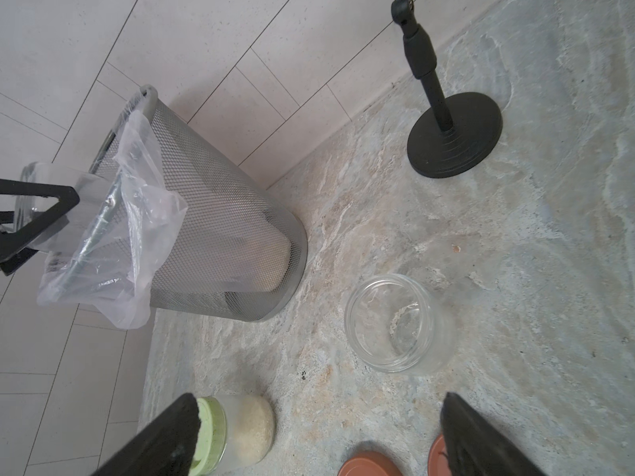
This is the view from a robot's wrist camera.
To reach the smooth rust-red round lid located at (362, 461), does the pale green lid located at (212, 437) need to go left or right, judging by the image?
right
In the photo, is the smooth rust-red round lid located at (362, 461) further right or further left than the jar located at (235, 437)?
right
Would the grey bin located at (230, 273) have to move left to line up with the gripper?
no
